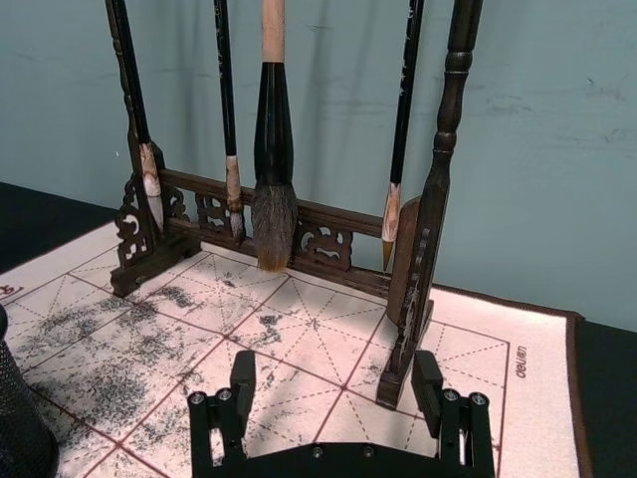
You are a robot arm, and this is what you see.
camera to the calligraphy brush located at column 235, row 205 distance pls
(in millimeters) approximately 295 mm
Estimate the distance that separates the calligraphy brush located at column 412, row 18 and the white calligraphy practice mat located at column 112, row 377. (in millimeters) approximately 288 mm
